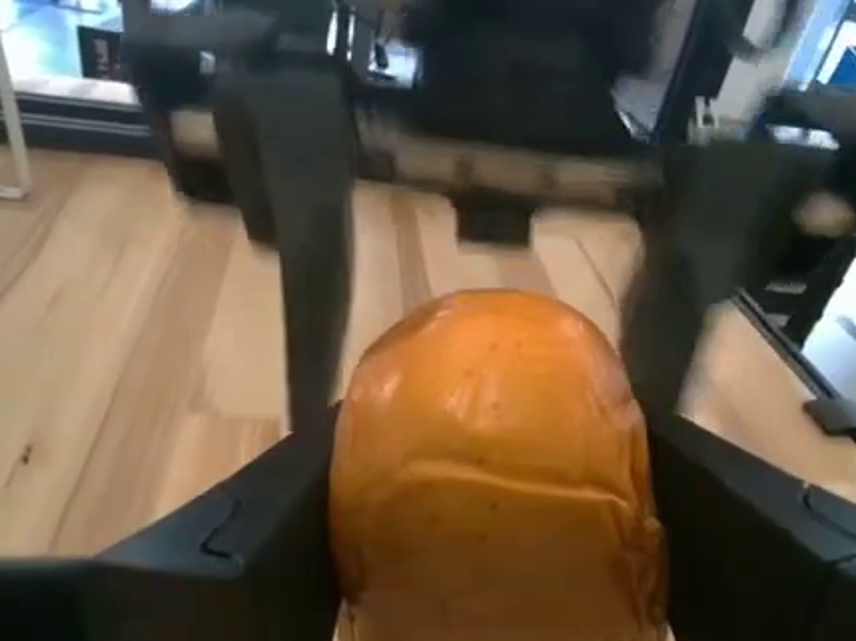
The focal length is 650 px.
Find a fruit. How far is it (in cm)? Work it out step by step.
Pixel: (499, 544)
Edges: (330, 480), (649, 480)
Apparent size = 649 − 330 = 319 px
Actual size ≈ 4.0 cm
Depth = focal length × actual size / apparent size = 650 × 4.0 / 319 = 8.2 cm
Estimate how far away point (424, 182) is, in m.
0.167
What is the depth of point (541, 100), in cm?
15.7
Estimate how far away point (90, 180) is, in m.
0.478
